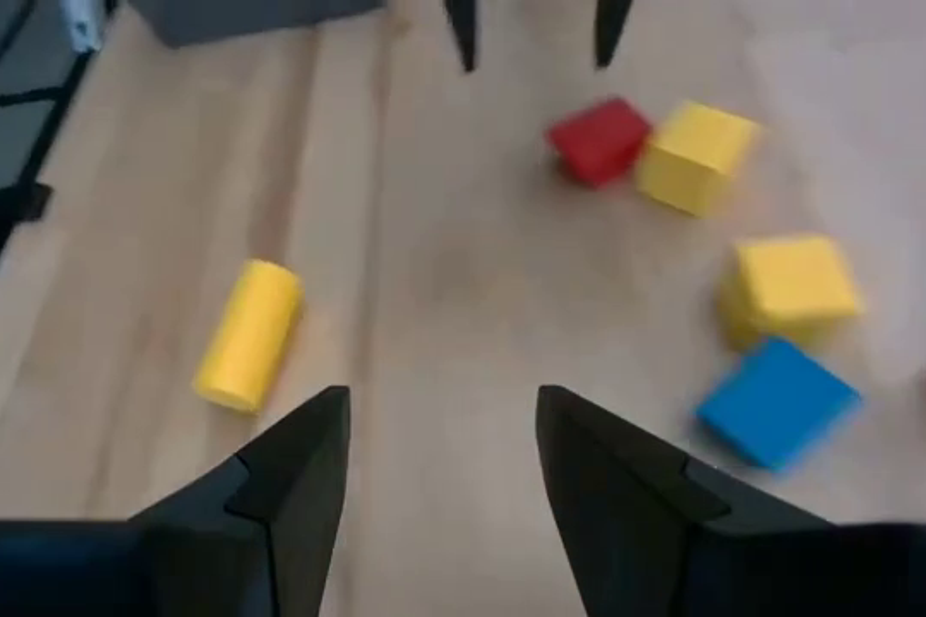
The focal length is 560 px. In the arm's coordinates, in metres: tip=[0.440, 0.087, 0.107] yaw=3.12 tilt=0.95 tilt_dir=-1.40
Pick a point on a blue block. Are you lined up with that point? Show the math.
Blue block: at (782, 400)
Where the gripper would land if lowered vertically: (499, 522)
Error right in the image ~ 0.095 m
Error up in the image ~ 0.028 m
Image right, in the arm's axes = (cos(yaw), sin(yaw)) = (cos(3.12), sin(3.12)) = (-1.000, 0.022)
Image up, in the arm's axes = (-sin(yaw), cos(yaw)) = (-0.022, -1.000)
Move = error right * image right + error up * image up = 0.095 * (-1.000, 0.022) + 0.028 * (-0.022, -1.000) = (-0.096, -0.026) m
Target = tip + move = (0.440, 0.087) + (-0.096, -0.026) = (0.344, 0.061) m
Distance to move = sqrt((-0.096)**2 + (-0.026)**2) = 0.099 m
Lined up (within 0.02 m)? 0.099 >= 0.02, so no
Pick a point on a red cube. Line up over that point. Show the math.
Red cube: at (599, 137)
Where the gripper would land if lowered vertically: (499, 522)
Error right in the image ~ 0.063 m
Error up in the image ~ 0.154 m
Image right, in the arm's axes = (cos(yaw), sin(yaw)) = (cos(3.12), sin(3.12)) = (-1.000, 0.022)
Image up, in the arm's axes = (-sin(yaw), cos(yaw)) = (-0.022, -1.000)
Move = error right * image right + error up * image up = 0.063 * (-1.000, 0.022) + 0.154 * (-0.022, -1.000) = (-0.066, -0.153) m
Target = tip + move = (0.440, 0.087) + (-0.066, -0.153) = (0.374, -0.066) m
Distance to move = sqrt((-0.066)**2 + (-0.153)**2) = 0.167 m
Lined up before the move (within 0.02 m)? 0.167 >= 0.02, so no
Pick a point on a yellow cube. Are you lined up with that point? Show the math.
Yellow cube: at (698, 144)
Where the gripper would land if lowered vertically: (499, 522)
Error right in the image ~ 0.096 m
Error up in the image ~ 0.133 m
Image right, in the arm's axes = (cos(yaw), sin(yaw)) = (cos(3.12), sin(3.12)) = (-1.000, 0.022)
Image up, in the arm's axes = (-sin(yaw), cos(yaw)) = (-0.022, -1.000)
Move = error right * image right + error up * image up = 0.096 * (-1.000, 0.022) + 0.133 * (-0.022, -1.000) = (-0.099, -0.131) m
Target = tip + move = (0.440, 0.087) + (-0.099, -0.131) = (0.341, -0.044) m
Distance to move = sqrt((-0.099)**2 + (-0.131)**2) = 0.164 m
Lined up (within 0.02 m)? 0.164 >= 0.02, so no
